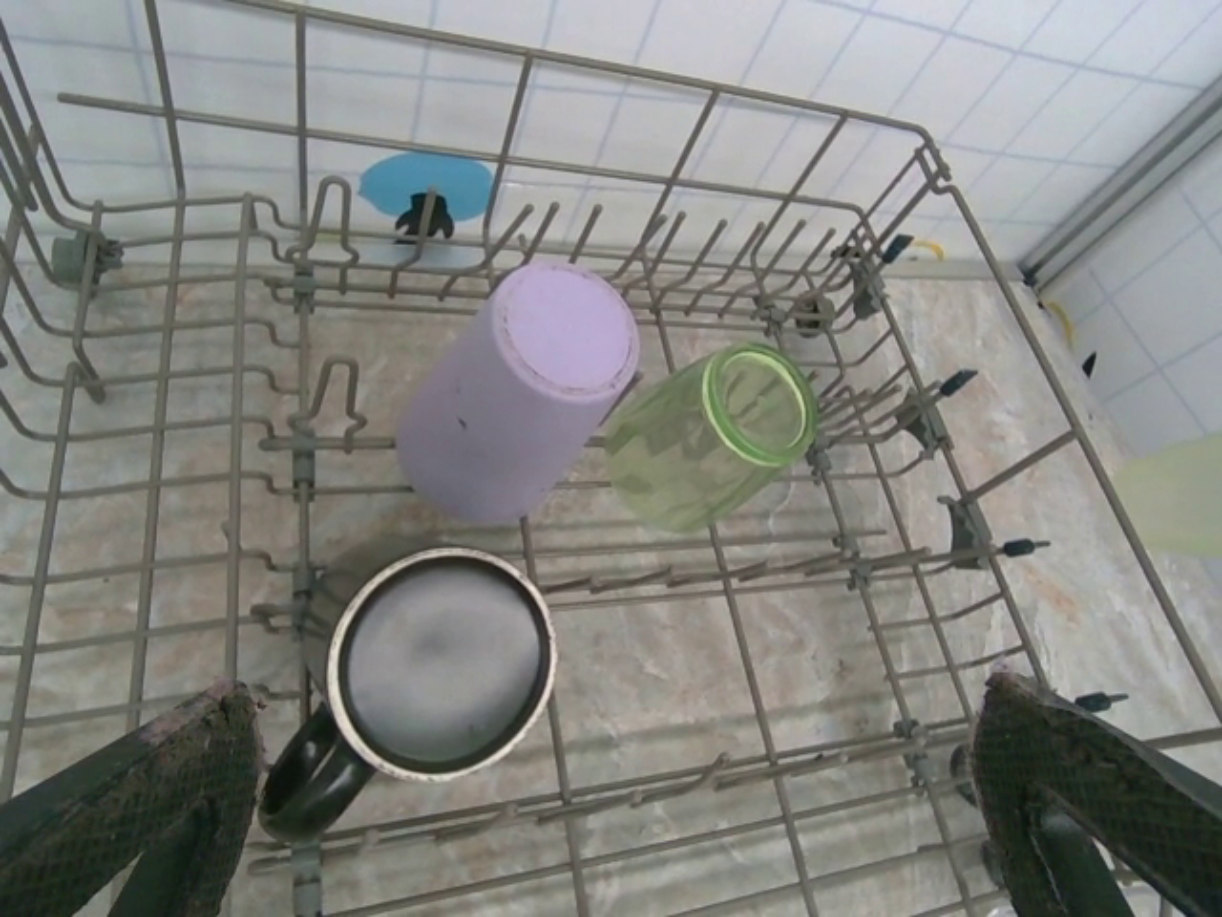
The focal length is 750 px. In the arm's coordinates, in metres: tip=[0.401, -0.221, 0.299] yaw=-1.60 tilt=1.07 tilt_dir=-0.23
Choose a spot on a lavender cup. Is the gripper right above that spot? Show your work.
Lavender cup: at (516, 392)
Spot straight below the gripper: (397, 867)
Error right in the picture ~ 0.007 m
Error up in the picture ~ 0.145 m
Picture right, in the arm's axes = (cos(yaw), sin(yaw)) = (cos(-1.60), sin(-1.60)) = (-0.029, -1.000)
Picture up, in the arm's axes = (-sin(yaw), cos(yaw)) = (1.000, -0.029)
Move = error right * picture right + error up * picture up = 0.007 * (-0.029, -1.000) + 0.145 * (1.000, -0.029) = (0.145, -0.011) m
Target = tip + move = (0.401, -0.221) + (0.145, -0.011) = (0.546, -0.232) m
Length of the move = sqrt(0.145**2 + (-0.011)**2) = 0.145 m
Lined up (within 0.02 m)? 0.145 >= 0.02, so no
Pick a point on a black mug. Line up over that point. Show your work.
Black mug: at (421, 669)
Spot straight below the gripper: (397, 867)
Error right in the picture ~ -0.012 m, ignoring height (the point only appears right of the landing spot because of the viewpoint)
Error up in the picture ~ 0.052 m
Picture right, in the arm's axes = (cos(yaw), sin(yaw)) = (cos(-1.60), sin(-1.60)) = (-0.029, -1.000)
Picture up, in the arm's axes = (-sin(yaw), cos(yaw)) = (1.000, -0.029)
Move = error right * picture right + error up * picture up = -0.012 * (-0.029, -1.000) + 0.052 * (1.000, -0.029) = (0.052, 0.010) m
Target = tip + move = (0.401, -0.221) + (0.052, 0.010) = (0.453, -0.211) m
Length of the move = sqrt(0.052**2 + 0.010**2) = 0.053 m
Lined up already (within 0.02 m)? 0.053 >= 0.02, so no
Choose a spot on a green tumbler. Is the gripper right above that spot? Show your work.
Green tumbler: at (716, 436)
Spot straight below the gripper: (397, 867)
Error right in the picture ~ 0.106 m
Error up in the picture ~ 0.168 m
Picture right, in the arm's axes = (cos(yaw), sin(yaw)) = (cos(-1.60), sin(-1.60)) = (-0.029, -1.000)
Picture up, in the arm's axes = (-sin(yaw), cos(yaw)) = (1.000, -0.029)
Move = error right * picture right + error up * picture up = 0.106 * (-0.029, -1.000) + 0.168 * (1.000, -0.029) = (0.165, -0.111) m
Target = tip + move = (0.401, -0.221) + (0.165, -0.111) = (0.566, -0.332) m
Length of the move = sqrt(0.165**2 + (-0.111)**2) = 0.199 m
Lined up (within 0.02 m)? 0.199 >= 0.02, so no
